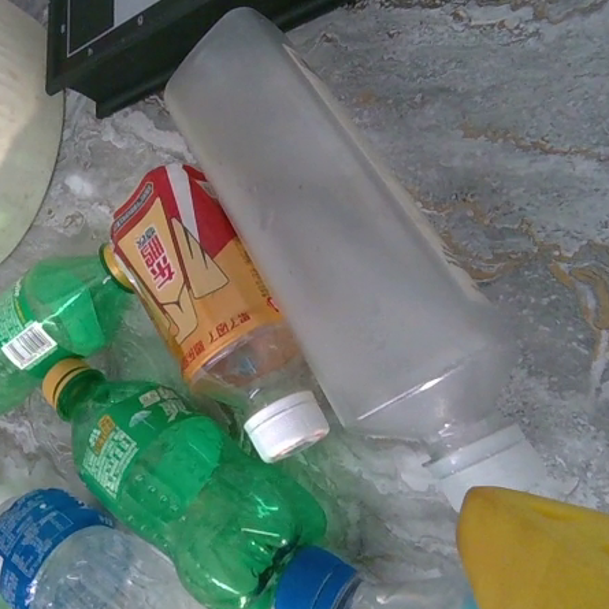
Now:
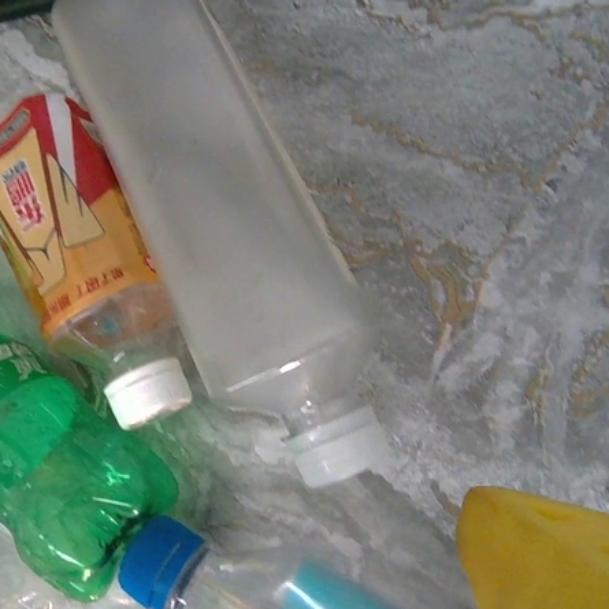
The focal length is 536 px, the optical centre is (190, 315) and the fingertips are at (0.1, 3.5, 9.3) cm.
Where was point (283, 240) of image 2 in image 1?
[397, 267]
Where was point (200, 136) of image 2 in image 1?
[304, 179]
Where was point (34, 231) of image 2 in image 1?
[168, 287]
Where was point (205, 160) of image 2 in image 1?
[312, 201]
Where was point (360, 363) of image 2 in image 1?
[502, 381]
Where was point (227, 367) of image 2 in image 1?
[356, 396]
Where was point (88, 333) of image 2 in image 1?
[224, 374]
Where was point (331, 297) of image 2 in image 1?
[455, 317]
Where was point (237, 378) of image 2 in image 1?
[367, 406]
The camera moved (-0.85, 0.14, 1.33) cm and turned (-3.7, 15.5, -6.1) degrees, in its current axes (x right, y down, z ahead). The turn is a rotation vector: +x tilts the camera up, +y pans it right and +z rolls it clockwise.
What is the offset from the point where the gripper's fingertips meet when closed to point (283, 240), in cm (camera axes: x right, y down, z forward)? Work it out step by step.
Match in image 1: (397, 267)
Lens distortion: small
Corrected for the turn = (397, 267) rotated by (3.7, -15.5, 6.1) degrees = (249, 250)
Shift in x = 249 - 283 = -34 px
Pixels from centre = 249 - 190 = 59 px
Depth = (focal length · move right - pixels from centre · move ahead) / shift = (536 · (-0.85) - 59 · 1.33) / (-34) = (-455.6 - 78.47) / (-34) = -534.07 / (-34) = 15.7 cm
Right of the camera = (x - centre x) · depth / focal length = (283 - 190) · 15.7 / 536 = 2.7 cm
Down from the camera = (y - centre y) · depth / focal length = (240 - 315) · 15.7 / 536 = -2.2 cm
Offset = (right, down, depth) - fingertips = (2.7, -2.2, 15.7) - (0.1, 3.5, 9.3) = (2.6, -5.7, 6.4) cm
If I closed now, would that point be between the fingertips? no
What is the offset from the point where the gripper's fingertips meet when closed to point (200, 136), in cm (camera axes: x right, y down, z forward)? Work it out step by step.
Match in image 1: (304, 179)
Lens distortion: small
Corrected for the turn = (304, 179) rotated by (3.7, -15.5, 6.1) degrees = (174, 150)
Shift in x = 174 - 200 = -26 px
Pixels from centre = 174 - 190 = -16 px
Depth = (focal length · move right - pixels from centre · move ahead) / shift = (536 · (-0.85) - (-16) · 1.33) / (-26) = (-455.6 - (-21.28)) / (-26) = -434.32 / (-26) = 16.7 cm
Right of the camera = (x - centre x) · depth / focal length = (200 - 190) · 16.7 / 536 = 0.3 cm
Down from the camera = (y - centre y) · depth / focal length = (136 - 315) · 16.7 / 536 = -5.6 cm
Offset = (right, down, depth) - fingertips = (0.3, -5.6, 16.7) - (0.1, 3.5, 9.3) = (0.2, -9.1, 7.4) cm
If I closed now, would that point be between the fingertips? no
